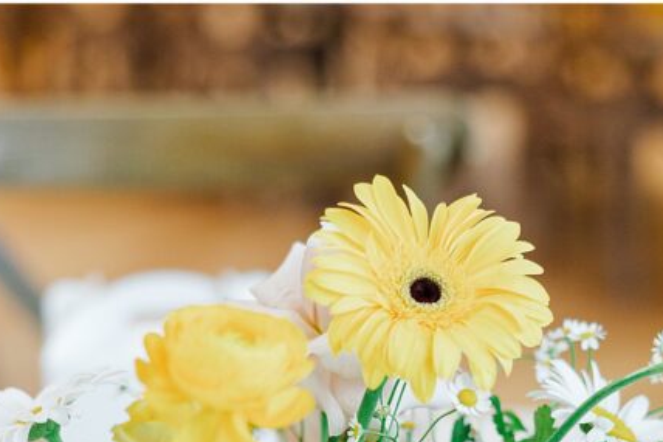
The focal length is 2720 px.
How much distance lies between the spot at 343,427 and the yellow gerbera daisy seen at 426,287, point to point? 0.10 metres
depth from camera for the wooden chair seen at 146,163 2.13 metres
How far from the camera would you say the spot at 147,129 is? 2.12 metres
